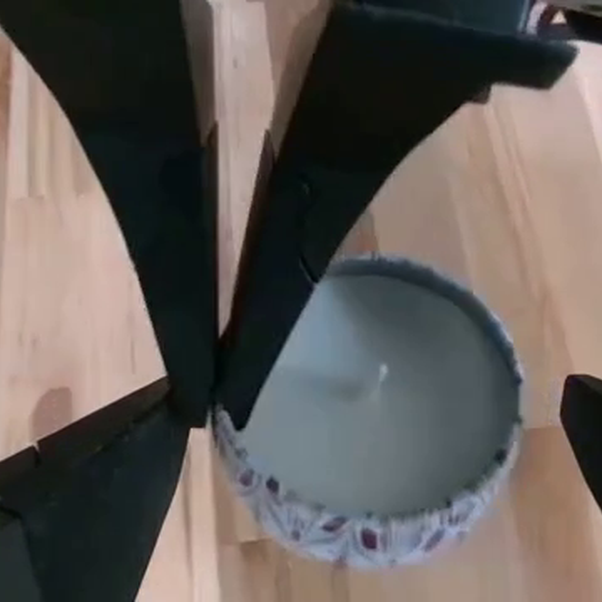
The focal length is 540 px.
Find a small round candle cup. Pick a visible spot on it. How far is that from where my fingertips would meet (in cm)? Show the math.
Where the fingertips would meet: pixel (390, 395), depth ≈ 10.9 cm
Small round candle cup: pixel (368, 459), depth ≈ 7.4 cm
Ahead = object depth - fingertip depth = 7.4 - 10.9 = -3.5 cm
Right of the fingertips ≈ -0.6 cm
Down from the fingertips ≈ 0.3 cm
Total distance = √(ahead² + right² + down²) = √((-3.5)² + (-0.6)² + 0.3²) = 3.6 cm
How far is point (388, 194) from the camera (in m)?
0.258
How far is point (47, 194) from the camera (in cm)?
23.8
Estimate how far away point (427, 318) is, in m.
0.087
